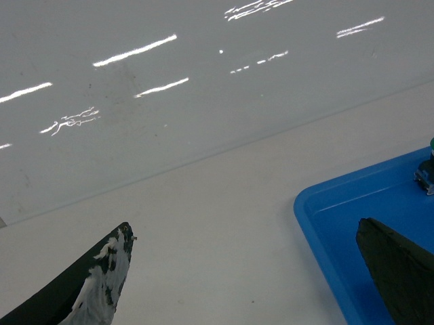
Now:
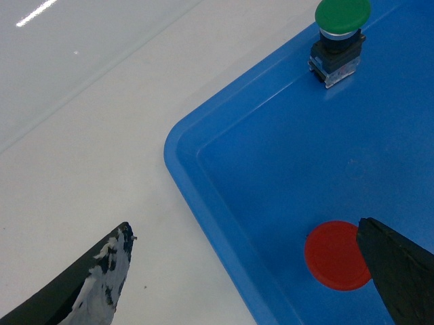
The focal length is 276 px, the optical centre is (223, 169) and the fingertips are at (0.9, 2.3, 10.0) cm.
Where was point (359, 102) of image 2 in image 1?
out of view
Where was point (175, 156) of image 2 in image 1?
[302, 208]
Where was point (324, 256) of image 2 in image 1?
out of view
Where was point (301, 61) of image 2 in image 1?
[406, 173]
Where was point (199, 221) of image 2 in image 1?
[316, 257]
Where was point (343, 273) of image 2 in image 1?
out of view
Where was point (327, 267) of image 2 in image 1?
out of view
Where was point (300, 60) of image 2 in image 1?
[406, 172]
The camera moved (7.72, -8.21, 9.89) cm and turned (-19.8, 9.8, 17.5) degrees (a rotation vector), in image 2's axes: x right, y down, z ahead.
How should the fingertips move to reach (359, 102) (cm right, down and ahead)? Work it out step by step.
In image 1: out of view, so can't triangulate
Depth ≈ 25.5 cm
Right of the camera = (x − centre x) × depth / focal length = (359 − 223) × 25.5 / 276 = 12.6 cm
Down from the camera = (y − centre y) × depth / focal length = (102 − 169) × 25.5 / 276 = -6.2 cm
From the fingertips = (right, down, depth) − fingertips = (12.6, -6.2, 25.5) − (0.9, 2.3, 10.0) = (11.7, -8.5, 15.5) cm
Between the fingers? no
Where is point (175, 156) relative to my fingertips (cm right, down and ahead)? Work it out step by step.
In image 1: (302, 208)
Lens distortion: small
Without the rotation = (302, 208) rotated by (19.8, -9.8, -17.5) degrees = (248, 95)
Parallax in x = 248 − 175 = 73 px
Pixels from centre = 248 − 223 = 25 px
Depth = (focal length × move right − pixels from centre × move ahead) / parallax = (276 × 7.72 − 25 × 9.89) / 73 = (2130.72 − 247.25) / 73 = 1883.47 / 73 = 25.8 cm
Right of the camera = (x − centre x) × depth / focal length = (175 − 223) × 25.8 / 276 = -4.5 cm
Down from the camera = (y − centre y) × depth / focal length = (156 − 169) × 25.8 / 276 = -1.2 cm
From the fingertips = (right, down, depth) − fingertips = (-4.5, -1.2, 25.8) − (0.9, 2.3, 10.0) = (-5.4, -3.5, 15.8) cm
Between the fingers? no
